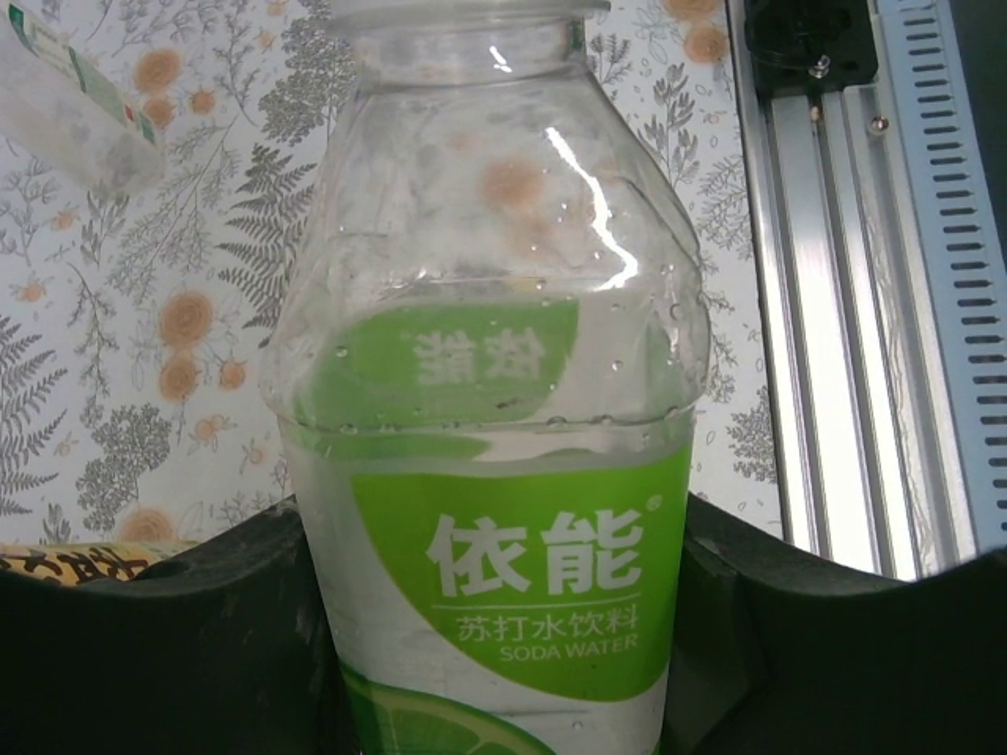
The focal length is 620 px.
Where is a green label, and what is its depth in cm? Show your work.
Pixel: (543, 574)
Opposite edges: (404, 595), (677, 572)
Apparent span = √((677 - 404)² + (595 - 572)²) = 274 px
True span ≈ 3.5 cm
Distance from the camera = focal length · true span / apparent span = 620 · 3.5 / 274 = 7.9 cm
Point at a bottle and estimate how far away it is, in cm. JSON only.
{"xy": [483, 370], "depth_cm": 6.6}
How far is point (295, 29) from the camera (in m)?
0.466
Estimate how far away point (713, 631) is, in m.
0.074
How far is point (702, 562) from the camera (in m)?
0.078
